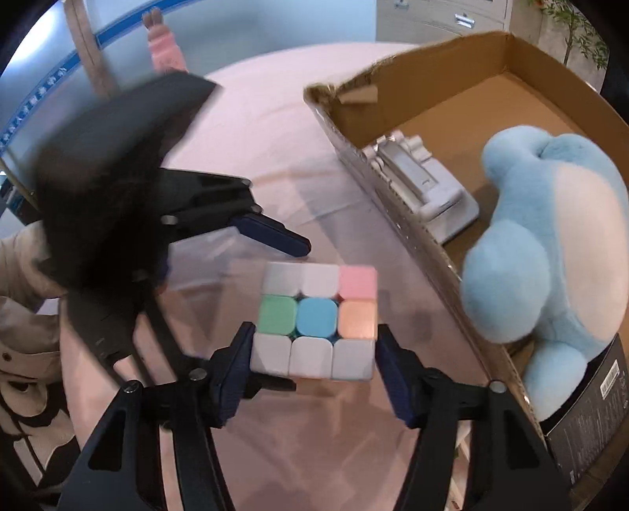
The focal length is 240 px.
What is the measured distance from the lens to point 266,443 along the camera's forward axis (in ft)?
0.376

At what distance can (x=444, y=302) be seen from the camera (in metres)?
0.146

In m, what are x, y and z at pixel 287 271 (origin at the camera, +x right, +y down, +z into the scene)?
(-0.012, 0.008, 0.126)

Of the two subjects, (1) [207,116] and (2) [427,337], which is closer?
(2) [427,337]

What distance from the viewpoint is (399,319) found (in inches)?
5.77

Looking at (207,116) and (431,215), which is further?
(207,116)

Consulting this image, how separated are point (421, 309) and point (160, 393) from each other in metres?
0.153

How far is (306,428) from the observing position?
11.9 centimetres

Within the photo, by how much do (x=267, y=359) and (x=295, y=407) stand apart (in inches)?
1.96

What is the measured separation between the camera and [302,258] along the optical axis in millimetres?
174

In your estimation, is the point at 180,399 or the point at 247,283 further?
the point at 247,283

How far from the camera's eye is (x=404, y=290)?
0.510 ft

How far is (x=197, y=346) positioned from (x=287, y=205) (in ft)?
0.435

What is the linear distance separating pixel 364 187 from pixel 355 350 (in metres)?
0.137

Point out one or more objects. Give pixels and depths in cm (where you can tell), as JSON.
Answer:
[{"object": "pink bottle", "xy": [165, 55]}, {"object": "pastel puzzle cube", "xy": [317, 320], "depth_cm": 11.1}, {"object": "black carton", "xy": [590, 412]}, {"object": "white folding stand", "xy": [420, 189], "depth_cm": 16.0}, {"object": "blue plush toy", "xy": [551, 243]}]

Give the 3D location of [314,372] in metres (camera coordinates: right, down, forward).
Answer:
(0.001, 0.052, 0.100)

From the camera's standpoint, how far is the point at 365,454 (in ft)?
0.346

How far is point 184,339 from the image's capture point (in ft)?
0.507
